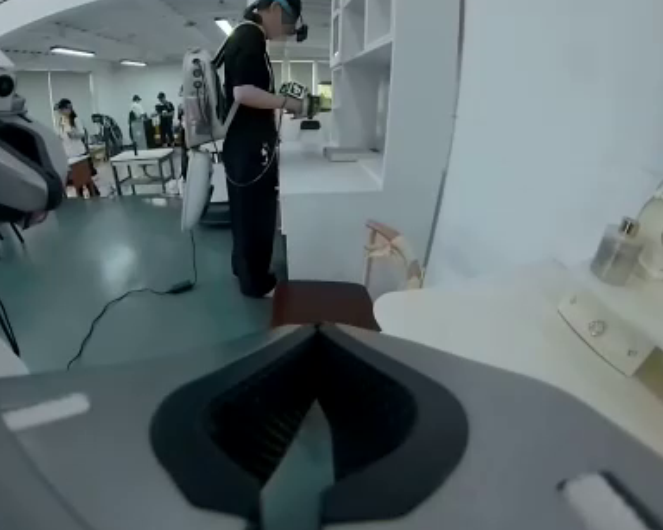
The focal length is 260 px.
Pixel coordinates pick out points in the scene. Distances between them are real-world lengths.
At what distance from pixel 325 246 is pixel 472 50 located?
898 millimetres

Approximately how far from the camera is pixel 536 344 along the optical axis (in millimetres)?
367

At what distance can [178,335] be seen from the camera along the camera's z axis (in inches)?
51.62

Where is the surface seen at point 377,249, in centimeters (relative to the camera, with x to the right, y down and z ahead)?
(15.4, -5.0, 87.5)

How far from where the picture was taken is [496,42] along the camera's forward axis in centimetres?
52.3

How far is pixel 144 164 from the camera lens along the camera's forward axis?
106.34 inches

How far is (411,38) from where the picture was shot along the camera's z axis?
0.626 meters

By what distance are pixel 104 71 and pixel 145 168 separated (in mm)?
2285

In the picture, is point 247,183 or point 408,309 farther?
point 247,183

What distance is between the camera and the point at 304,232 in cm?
97.3

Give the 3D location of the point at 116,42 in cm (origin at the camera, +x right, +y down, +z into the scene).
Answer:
(-360.9, -345.0, 247.9)

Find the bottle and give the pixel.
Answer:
(618, 252)

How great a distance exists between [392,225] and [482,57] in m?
0.693

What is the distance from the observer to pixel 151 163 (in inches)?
105.16

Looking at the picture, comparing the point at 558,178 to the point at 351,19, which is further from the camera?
the point at 351,19

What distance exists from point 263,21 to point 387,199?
0.955 meters

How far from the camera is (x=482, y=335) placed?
15.44 inches

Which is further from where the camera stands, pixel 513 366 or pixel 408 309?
pixel 408 309
